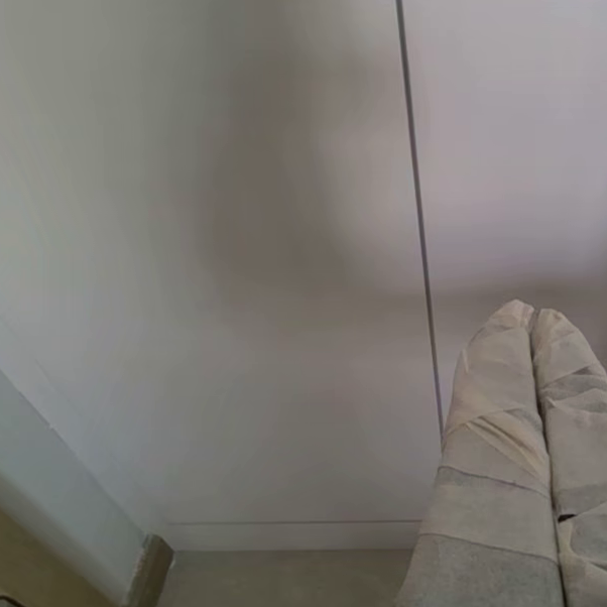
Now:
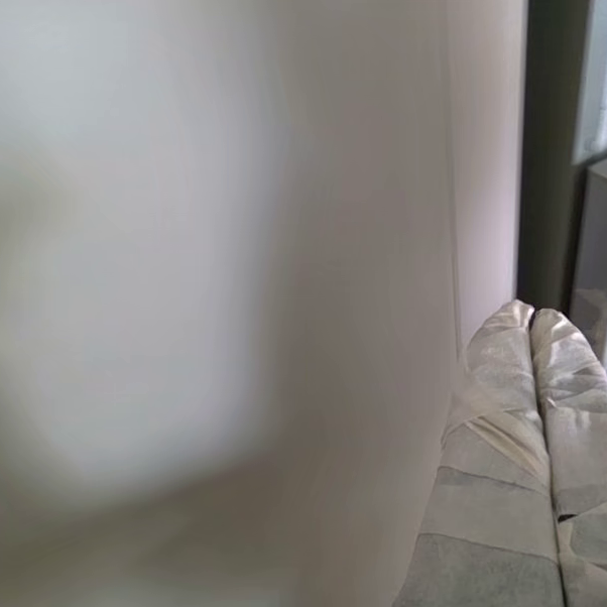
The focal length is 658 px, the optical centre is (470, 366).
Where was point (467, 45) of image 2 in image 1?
out of view
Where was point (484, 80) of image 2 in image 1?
out of view
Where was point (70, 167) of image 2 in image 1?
out of view
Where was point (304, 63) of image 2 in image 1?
out of view
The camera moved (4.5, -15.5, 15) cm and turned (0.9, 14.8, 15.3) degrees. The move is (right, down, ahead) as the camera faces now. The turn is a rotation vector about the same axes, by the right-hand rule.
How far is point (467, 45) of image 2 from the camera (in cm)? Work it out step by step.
In image 1: out of view, so can't triangulate
Estimated depth ≈ 35.8 cm
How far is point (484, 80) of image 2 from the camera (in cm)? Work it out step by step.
In image 1: out of view, so can't triangulate
Estimated depth ≈ 38.0 cm
